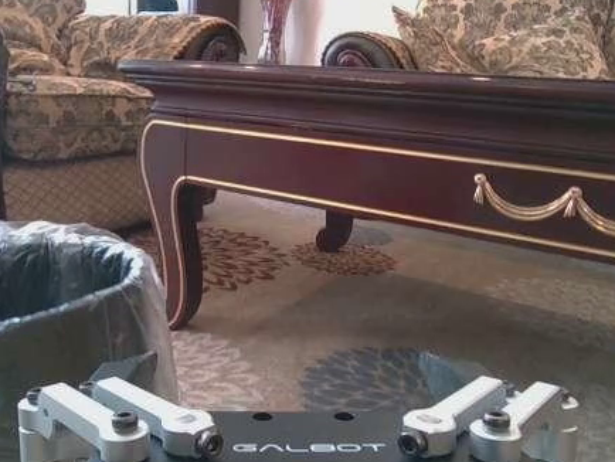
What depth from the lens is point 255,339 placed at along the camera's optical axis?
1092 mm

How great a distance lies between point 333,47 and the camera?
2058mm

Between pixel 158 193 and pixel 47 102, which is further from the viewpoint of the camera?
pixel 47 102

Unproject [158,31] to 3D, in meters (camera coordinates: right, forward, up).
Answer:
(-0.473, 1.724, 0.630)

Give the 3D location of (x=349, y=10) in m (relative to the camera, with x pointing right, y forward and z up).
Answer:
(0.217, 2.965, 1.165)

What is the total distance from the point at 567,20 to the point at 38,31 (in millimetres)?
1915

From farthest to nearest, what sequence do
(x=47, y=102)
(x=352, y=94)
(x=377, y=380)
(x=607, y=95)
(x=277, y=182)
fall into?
(x=47, y=102) → (x=377, y=380) → (x=277, y=182) → (x=352, y=94) → (x=607, y=95)

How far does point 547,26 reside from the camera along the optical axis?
7.159 ft

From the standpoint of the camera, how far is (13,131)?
121.0cm

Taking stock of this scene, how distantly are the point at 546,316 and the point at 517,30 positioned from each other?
55.42 inches

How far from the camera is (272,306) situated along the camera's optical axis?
49.18 inches

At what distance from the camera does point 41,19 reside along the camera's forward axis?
71.21 inches

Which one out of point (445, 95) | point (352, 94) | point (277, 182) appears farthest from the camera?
point (277, 182)

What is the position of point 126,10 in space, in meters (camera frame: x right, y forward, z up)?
(-1.050, 3.153, 1.282)

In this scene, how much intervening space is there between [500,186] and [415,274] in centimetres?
83.6

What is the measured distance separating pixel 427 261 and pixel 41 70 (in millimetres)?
1258

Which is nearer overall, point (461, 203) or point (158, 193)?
point (461, 203)

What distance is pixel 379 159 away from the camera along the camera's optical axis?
2.664 feet

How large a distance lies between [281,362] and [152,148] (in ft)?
1.511

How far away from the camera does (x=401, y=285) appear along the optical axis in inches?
57.37

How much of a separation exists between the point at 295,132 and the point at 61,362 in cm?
55.4

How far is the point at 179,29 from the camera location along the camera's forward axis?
1714 mm

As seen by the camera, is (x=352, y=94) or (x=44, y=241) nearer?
(x=44, y=241)
